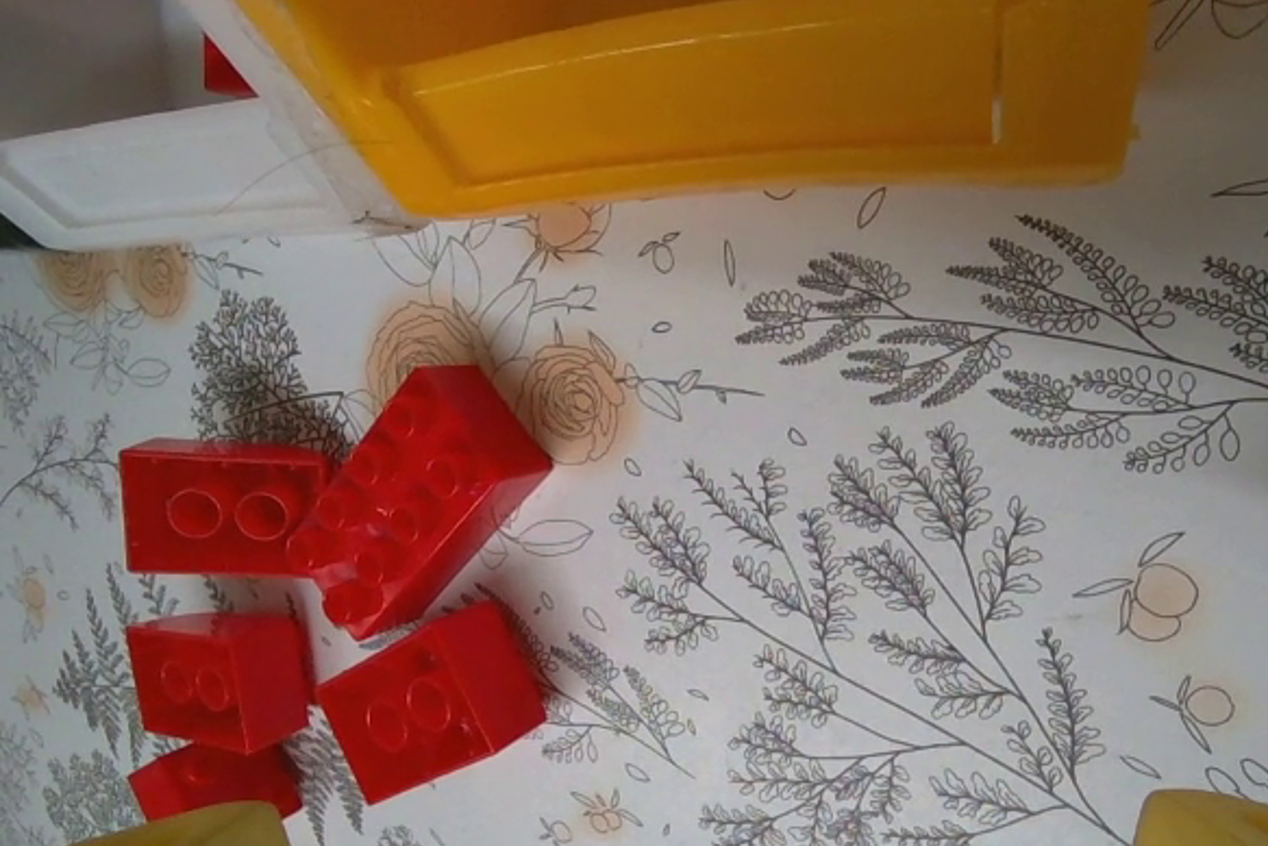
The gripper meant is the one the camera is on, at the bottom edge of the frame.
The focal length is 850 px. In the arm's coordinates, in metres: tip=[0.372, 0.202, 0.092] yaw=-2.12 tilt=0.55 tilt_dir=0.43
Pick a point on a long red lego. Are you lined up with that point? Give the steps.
Long red lego: pixel (446, 459)
Going straight down, the gripper lands at: (893, 643)
Error right in the picture ≈ -0.086 m
Error up in the picture ≈ 0.035 m
Picture right, in the arm's axes = (cos(yaw), sin(yaw)) = (cos(-2.12), sin(-2.12)) = (-0.522, -0.853)
Picture up, in the arm's axes = (-sin(yaw), cos(yaw)) = (0.853, -0.522)
Move = error right × picture right + error up × picture up = -0.086 × (-0.522, -0.853) + 0.035 × (0.853, -0.522) = (0.075, 0.055) m
Target = tip + move = (0.372, 0.202) + (0.075, 0.055) = (0.447, 0.257) m
Length of the move = √(0.075² + 0.055²) = 0.093 m
Lined up (within 0.02 m)? 0.093 ≥ 0.02, so no
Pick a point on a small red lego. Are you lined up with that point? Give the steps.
Small red lego: pixel (451, 692)
Going straight down, the gripper lands at: (893, 643)
Error right in the picture ≈ -0.092 m
Error up in the picture ≈ -0.016 m
Picture right, in the arm's axes = (cos(yaw), sin(yaw)) = (cos(-2.12), sin(-2.12)) = (-0.522, -0.853)
Picture up, in the arm's axes = (-sin(yaw), cos(yaw)) = (0.853, -0.522)
Move = error right × picture right + error up × picture up = -0.092 × (-0.522, -0.853) + (-0.016) × (0.853, -0.522) = (0.034, 0.087) m
Target = tip + move = (0.372, 0.202) + (0.034, 0.087) = (0.406, 0.289) m
Length of the move = √(0.034² + 0.087²) = 0.093 m
Lined up (within 0.02 m)? 0.093 ≥ 0.02, so no
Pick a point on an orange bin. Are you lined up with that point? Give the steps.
Orange bin: pixel (486, 101)
Going straight down, the gripper lands at: (893, 643)
Error right in the picture ≈ -0.050 m
Error up in the picture ≈ 0.093 m
Picture right, in the arm's axes = (cos(yaw), sin(yaw)) = (cos(-2.12), sin(-2.12)) = (-0.522, -0.853)
Picture up, in the arm's axes = (-sin(yaw), cos(yaw)) = (0.853, -0.522)
Move = error right × picture right + error up × picture up = -0.050 × (-0.522, -0.853) + 0.093 × (0.853, -0.522) = (0.105, -0.006) m
Target = tip + move = (0.372, 0.202) + (0.105, -0.006) = (0.477, 0.196) m
Length of the move = √(0.105² + (-0.006)²) = 0.105 m
Lined up (within 0.02 m)? 0.105 ≥ 0.02, so no
